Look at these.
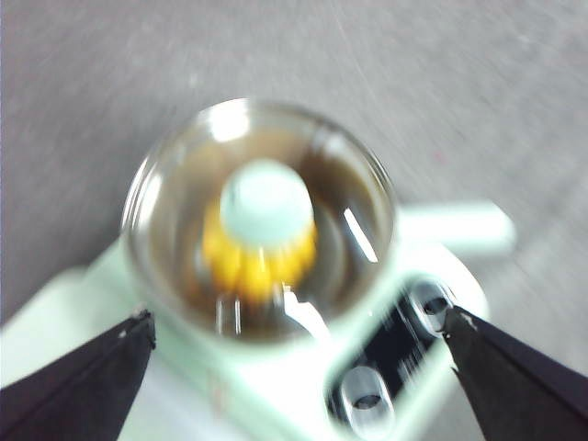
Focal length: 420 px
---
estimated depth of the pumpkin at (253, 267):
237 mm
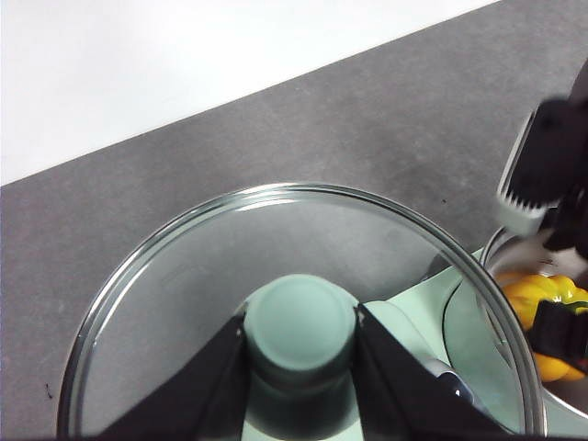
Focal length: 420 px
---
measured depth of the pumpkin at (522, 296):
316 mm
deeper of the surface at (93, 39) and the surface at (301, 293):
The surface at (93, 39)
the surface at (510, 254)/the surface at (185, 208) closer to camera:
The surface at (510, 254)
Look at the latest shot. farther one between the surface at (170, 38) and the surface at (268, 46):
The surface at (268, 46)
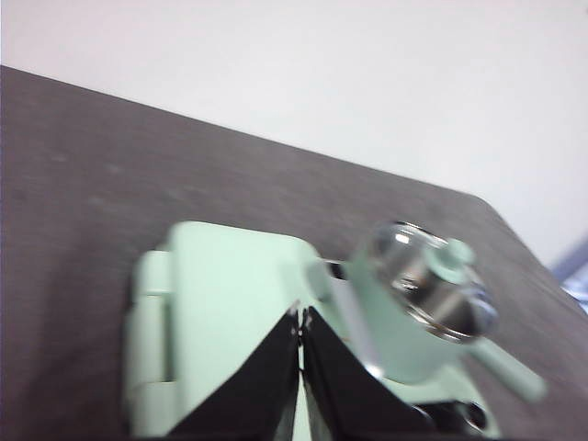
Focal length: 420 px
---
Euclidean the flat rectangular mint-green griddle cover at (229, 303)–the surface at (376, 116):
631 mm
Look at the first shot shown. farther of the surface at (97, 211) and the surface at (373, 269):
The surface at (97, 211)
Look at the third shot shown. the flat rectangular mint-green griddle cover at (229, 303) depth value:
360 mm
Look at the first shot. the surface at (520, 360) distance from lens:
87 mm
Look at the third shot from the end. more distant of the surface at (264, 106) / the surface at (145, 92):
The surface at (145, 92)
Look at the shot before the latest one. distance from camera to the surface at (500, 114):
585 mm
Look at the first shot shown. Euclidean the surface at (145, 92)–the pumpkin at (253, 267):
283 mm
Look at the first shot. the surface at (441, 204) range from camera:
413 mm
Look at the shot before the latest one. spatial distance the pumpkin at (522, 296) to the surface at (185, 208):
364 mm
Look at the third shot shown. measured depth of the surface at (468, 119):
954 mm
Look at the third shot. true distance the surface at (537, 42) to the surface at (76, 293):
942 mm
